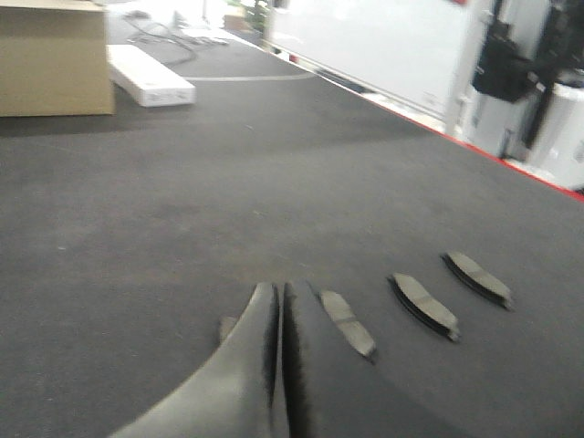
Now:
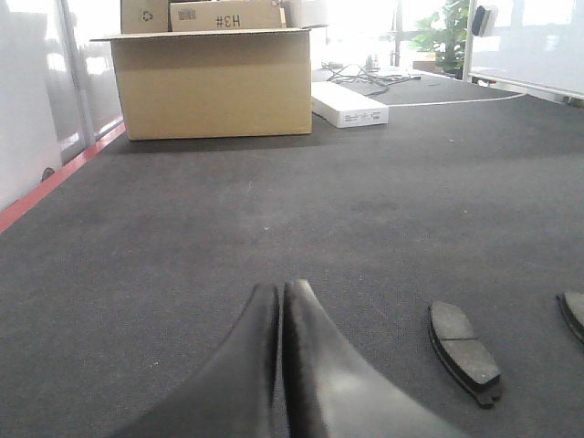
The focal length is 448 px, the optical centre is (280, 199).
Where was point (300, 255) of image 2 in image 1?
[100, 277]
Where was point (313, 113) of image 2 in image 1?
[116, 88]
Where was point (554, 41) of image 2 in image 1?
[338, 27]
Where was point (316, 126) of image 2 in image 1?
[118, 105]
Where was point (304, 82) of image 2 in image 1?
[102, 60]
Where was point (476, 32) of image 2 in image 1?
[277, 4]
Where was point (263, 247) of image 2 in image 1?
[59, 272]
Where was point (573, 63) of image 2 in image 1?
[352, 50]
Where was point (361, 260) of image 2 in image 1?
[162, 277]
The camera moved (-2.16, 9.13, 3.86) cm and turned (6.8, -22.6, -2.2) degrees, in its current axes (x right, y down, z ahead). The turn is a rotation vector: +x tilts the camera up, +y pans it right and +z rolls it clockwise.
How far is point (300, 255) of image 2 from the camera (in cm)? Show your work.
In image 1: (100, 277)
Lens distortion: small
Without the rotation = (100, 277) rotated by (-6.8, 22.6, 2.2) degrees = (280, 322)
Disparity in y = 322 - 255 = 67 px
Pixels from centre = 322 - 199 = 123 px
Depth = (focal length * move down - pixels from centre * move ahead) / disparity = (448 * 9.13 - 123 * 3.86) / 67 = (4090.24 - 474.78) / 67 = 3615.46 / 67 = 54.0 cm
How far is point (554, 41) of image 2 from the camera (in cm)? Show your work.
In image 1: (338, 27)
Lens distortion: small
Without the rotation = (338, 27) rotated by (-6.8, 22.6, 2.2) degrees = (538, 73)
Disparity in y = 73 - 41 = 32 px
Pixels from centre = 73 - 199 = -126 px
Depth = (focal length * move down - pixels from centre * move ahead) / disparity = (448 * 9.13 - (-126) * 3.86) / 32 = (4090.24 - (-486.36)) / 32 = 4576.6 / 32 = 143.0 cm
